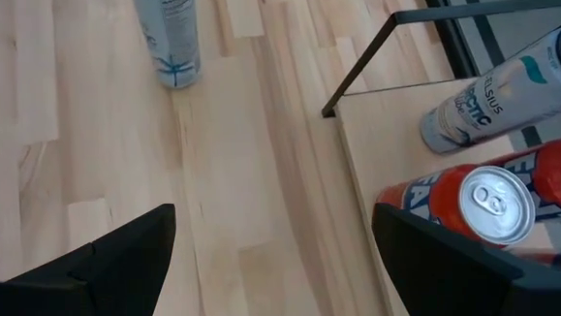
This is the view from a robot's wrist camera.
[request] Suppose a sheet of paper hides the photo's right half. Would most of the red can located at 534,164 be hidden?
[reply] Yes.
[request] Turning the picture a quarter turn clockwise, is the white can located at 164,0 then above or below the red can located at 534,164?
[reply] Above.
